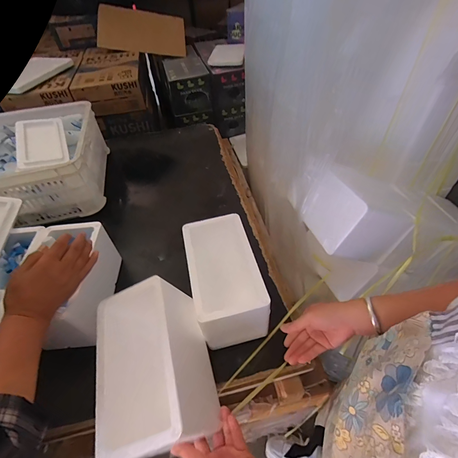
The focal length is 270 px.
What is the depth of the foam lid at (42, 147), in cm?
78.2
